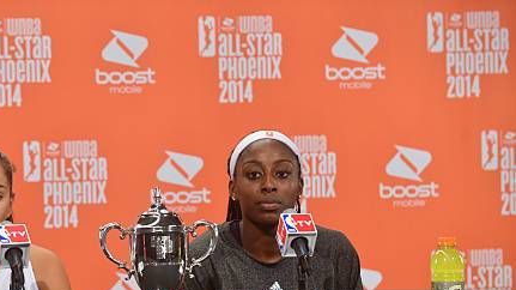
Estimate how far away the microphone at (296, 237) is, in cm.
1382.1
